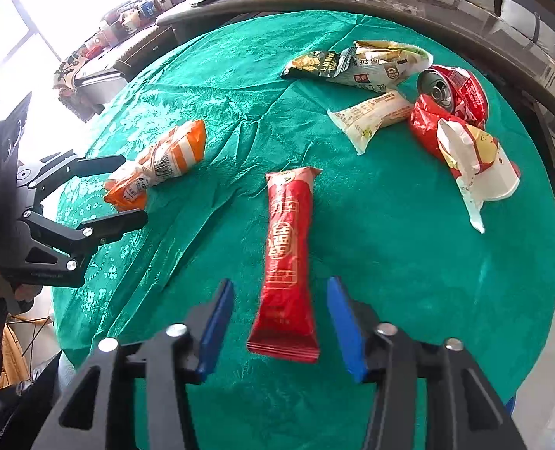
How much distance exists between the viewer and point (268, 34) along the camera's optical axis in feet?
0.96

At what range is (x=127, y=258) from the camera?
172 mm

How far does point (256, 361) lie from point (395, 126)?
0.22 metres

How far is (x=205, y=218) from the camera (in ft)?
0.57

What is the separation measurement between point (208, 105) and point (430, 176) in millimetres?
231

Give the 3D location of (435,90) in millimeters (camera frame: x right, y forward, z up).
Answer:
(155, 168, 133)

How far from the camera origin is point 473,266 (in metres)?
0.13

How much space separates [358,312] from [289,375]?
80 millimetres

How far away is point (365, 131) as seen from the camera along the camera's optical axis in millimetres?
162

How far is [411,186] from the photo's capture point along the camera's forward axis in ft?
0.54

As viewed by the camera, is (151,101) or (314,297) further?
(151,101)

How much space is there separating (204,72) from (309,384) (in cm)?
36.0

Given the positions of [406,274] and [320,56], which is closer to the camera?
[406,274]

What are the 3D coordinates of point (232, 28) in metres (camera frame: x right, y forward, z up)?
(-0.084, 0.324, 0.363)

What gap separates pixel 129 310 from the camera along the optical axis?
0.502 ft

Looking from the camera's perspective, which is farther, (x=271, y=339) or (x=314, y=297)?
(x=314, y=297)

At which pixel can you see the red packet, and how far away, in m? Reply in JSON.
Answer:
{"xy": [288, 257], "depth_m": 0.129}

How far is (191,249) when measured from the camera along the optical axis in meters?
0.17
